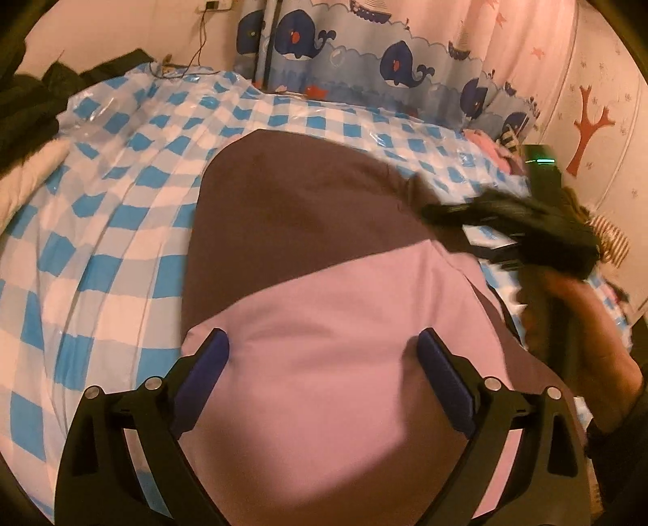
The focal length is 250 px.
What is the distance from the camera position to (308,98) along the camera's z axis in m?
0.844

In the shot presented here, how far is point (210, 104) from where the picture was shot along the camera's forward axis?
0.516 meters

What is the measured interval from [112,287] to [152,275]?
0.052 m

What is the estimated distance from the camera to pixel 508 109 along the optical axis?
0.900 m

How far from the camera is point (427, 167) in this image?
63.3 cm

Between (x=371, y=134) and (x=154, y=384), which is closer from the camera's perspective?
(x=154, y=384)

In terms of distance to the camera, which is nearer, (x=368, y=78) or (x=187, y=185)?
(x=187, y=185)

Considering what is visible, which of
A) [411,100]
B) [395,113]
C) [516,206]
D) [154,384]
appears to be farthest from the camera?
[411,100]

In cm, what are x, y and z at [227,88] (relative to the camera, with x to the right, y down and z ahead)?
(-29.2, -53.4, 58.2)

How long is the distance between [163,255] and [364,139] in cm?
60.9

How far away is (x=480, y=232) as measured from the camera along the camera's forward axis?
440mm

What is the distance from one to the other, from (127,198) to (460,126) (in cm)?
119.1

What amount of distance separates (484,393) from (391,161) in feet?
2.014

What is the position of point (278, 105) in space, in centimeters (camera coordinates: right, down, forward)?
(-13.5, -48.0, 63.8)

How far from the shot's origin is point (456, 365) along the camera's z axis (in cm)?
8.2

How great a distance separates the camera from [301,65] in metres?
0.766

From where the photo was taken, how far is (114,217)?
256 millimetres
